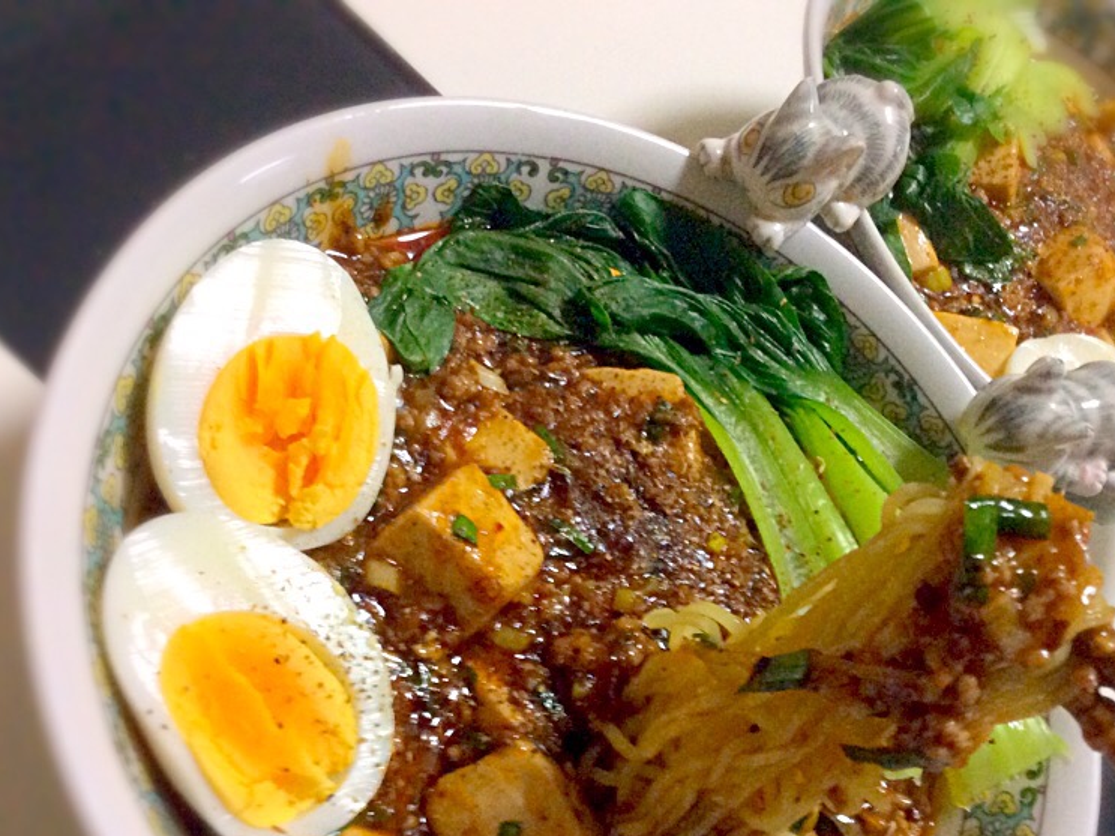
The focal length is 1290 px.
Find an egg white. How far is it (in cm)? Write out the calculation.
Pixel: (240, 581)
Edges: (144, 524), (357, 812)
Apparent size = sqrt((357 - 144)^2 + (812 - 524)^2) = 358 px
Actual size ≈ 5.4 cm
Distance from the camera = focal length * actual size / apparent size = 1290 * 5.4 / 358 = 19.5 cm
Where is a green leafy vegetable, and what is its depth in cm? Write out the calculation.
Pixel: (683, 335)
Edges: (458, 213), (944, 479)
Apparent size = sqrt((944 - 458)^2 + (479 - 213)^2) = 554 px
Actual size ≈ 11.3 cm
Distance from the camera = focal length * actual size / apparent size = 1290 * 11.3 / 554 = 26.3 cm
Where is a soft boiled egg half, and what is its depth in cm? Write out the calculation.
Pixel: (249, 677)
Edges: (150, 521), (339, 827)
Apparent size = sqrt((339 - 150)^2 + (827 - 521)^2) = 360 px
Actual size ≈ 5.4 cm
Distance from the camera = focal length * actual size / apparent size = 1290 * 5.4 / 360 = 19.4 cm
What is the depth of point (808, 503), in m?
0.263
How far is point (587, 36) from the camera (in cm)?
30.6
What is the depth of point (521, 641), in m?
0.232
